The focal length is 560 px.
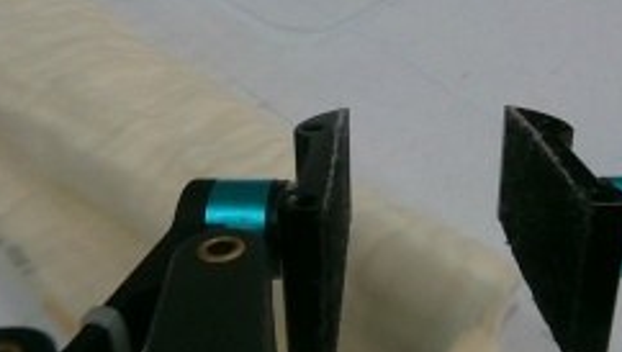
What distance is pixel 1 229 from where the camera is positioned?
0.615ft

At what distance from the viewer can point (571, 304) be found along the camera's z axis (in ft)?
0.25

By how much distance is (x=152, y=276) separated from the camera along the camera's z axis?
7.5 centimetres

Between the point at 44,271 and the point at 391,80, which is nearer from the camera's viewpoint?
the point at 44,271

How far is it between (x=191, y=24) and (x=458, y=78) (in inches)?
4.71

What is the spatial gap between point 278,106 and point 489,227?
9.2 cm

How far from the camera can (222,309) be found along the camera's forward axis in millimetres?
60

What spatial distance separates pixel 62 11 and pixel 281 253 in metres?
0.20

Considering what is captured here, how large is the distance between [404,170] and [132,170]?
3.56 inches

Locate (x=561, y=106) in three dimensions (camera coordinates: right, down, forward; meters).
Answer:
(0.103, -0.028, 0.218)

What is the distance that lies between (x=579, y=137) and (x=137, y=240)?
16.3 centimetres

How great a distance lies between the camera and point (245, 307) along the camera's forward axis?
60 millimetres

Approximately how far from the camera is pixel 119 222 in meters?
0.18

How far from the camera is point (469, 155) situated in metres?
0.20

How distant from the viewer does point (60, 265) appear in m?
0.18

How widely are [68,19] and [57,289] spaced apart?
0.11 meters

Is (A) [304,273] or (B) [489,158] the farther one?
(B) [489,158]

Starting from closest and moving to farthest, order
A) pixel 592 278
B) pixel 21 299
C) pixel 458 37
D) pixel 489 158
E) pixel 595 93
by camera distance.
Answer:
1. pixel 592 278
2. pixel 21 299
3. pixel 489 158
4. pixel 595 93
5. pixel 458 37

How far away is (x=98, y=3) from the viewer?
0.26m

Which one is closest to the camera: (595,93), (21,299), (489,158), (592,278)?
(592,278)

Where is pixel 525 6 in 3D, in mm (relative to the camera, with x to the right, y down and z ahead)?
(105, -83, 259)

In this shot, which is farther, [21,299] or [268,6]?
[268,6]

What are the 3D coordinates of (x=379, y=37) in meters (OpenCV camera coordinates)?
(0.031, -0.062, 0.245)
